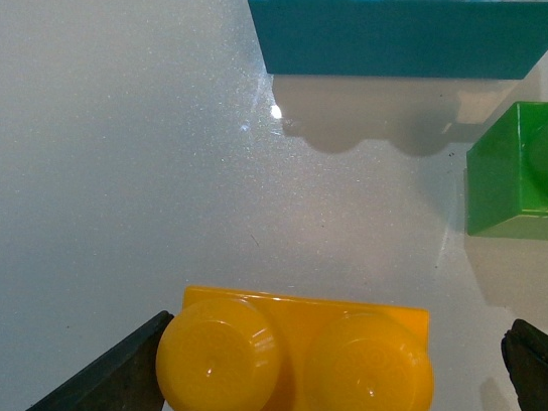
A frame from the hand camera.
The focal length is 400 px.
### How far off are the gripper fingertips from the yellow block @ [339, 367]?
I estimate 2.6cm.

